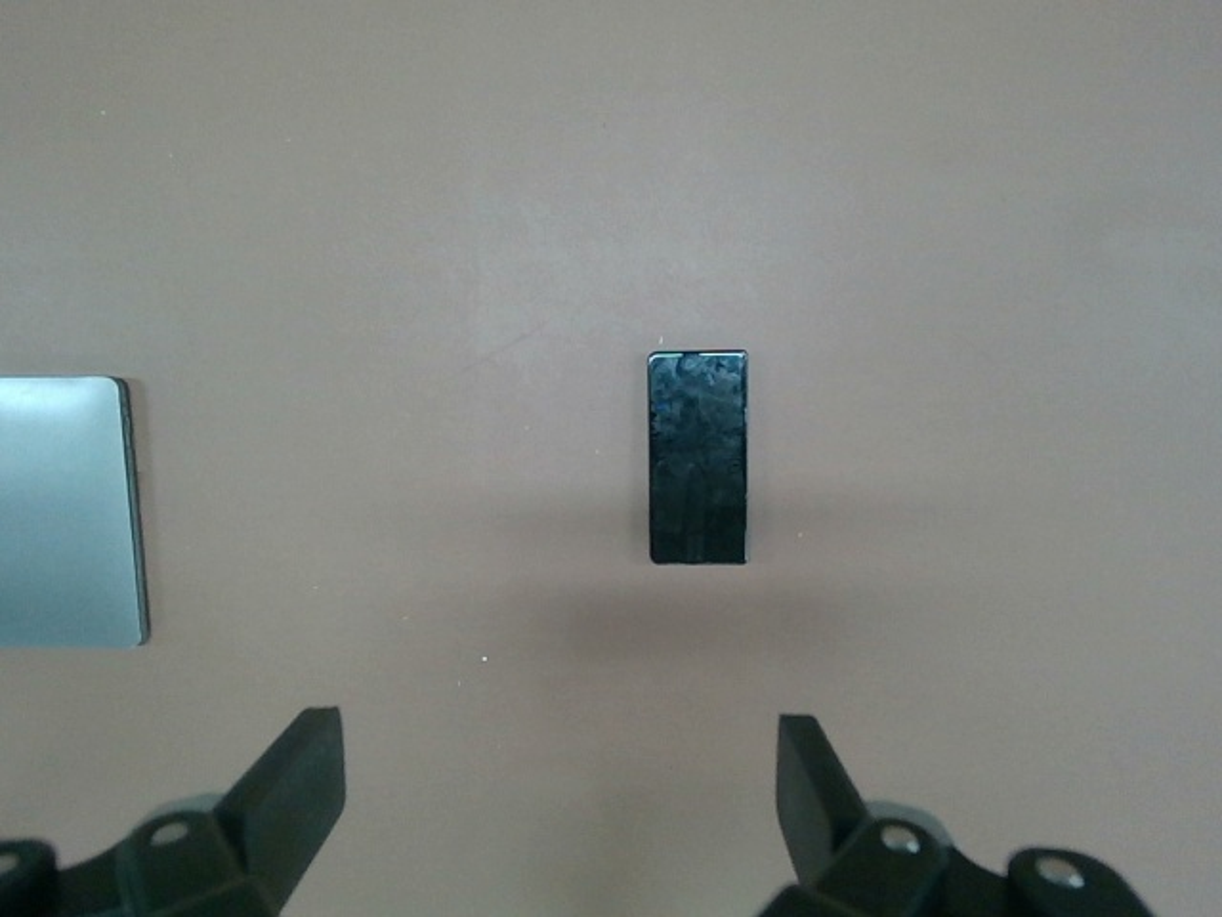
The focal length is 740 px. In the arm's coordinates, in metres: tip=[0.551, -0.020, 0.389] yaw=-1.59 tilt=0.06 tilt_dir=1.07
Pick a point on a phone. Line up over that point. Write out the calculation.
Phone: at (697, 386)
Going straight down, the gripper lands at: (623, 494)
Gap right in the image ≈ 0.055 m
Gap up in the image ≈ 0.079 m
Image right, in the arm's axes = (cos(yaw), sin(yaw)) = (cos(-1.59), sin(-1.59)) = (-0.019, -1.000)
Image up, in the arm's axes = (-sin(yaw), cos(yaw)) = (1.000, -0.019)
Move = gap right × image right + gap up × image up = 0.055 × (-0.019, -1.000) + 0.079 × (1.000, -0.019) = (0.078, -0.057) m
Target = tip + move = (0.551, -0.020) + (0.078, -0.057) = (0.629, -0.077) m
Length of the move = √(0.078² + (-0.057)²) = 0.097 m
Lined up before moving (within 0.02 m)? 0.097 ≥ 0.02, so no
